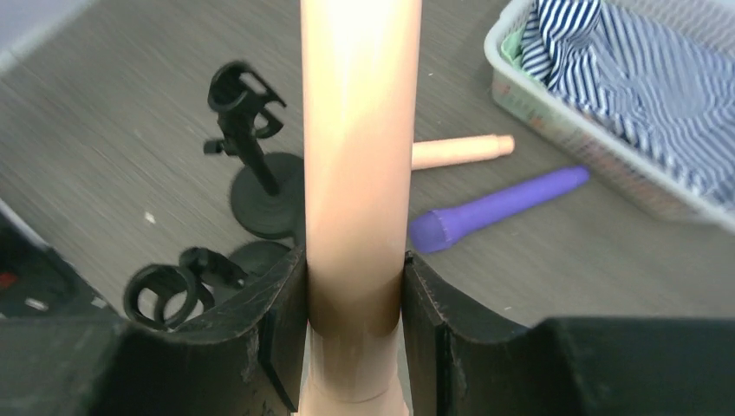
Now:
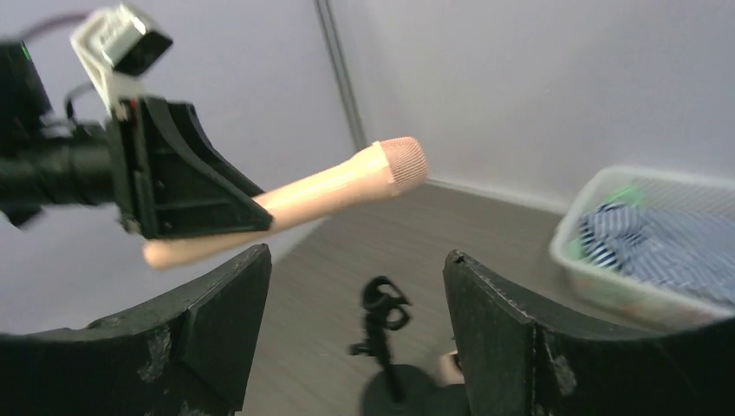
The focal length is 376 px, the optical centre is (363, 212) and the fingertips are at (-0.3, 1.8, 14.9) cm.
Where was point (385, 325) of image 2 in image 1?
[250, 129]
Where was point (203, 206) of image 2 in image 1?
out of view
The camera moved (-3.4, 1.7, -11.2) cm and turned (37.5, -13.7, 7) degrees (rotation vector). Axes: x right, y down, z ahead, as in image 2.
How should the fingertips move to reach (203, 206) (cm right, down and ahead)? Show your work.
Same point in image 1: out of view, so can't triangulate
Depth ≈ 27.4 cm
Right of the camera = (x - centre x) * depth / focal length = (203 - 363) * 27.4 / 376 = -11.7 cm
Down from the camera = (y - centre y) * depth / focal length = (206 - 212) * 27.4 / 376 = -0.4 cm
Offset = (right, down, depth) - fingertips = (-11.7, -0.4, 27.4) - (-0.3, 1.8, 14.9) = (-11.4, -2.2, 12.5) cm
Between the fingers? no
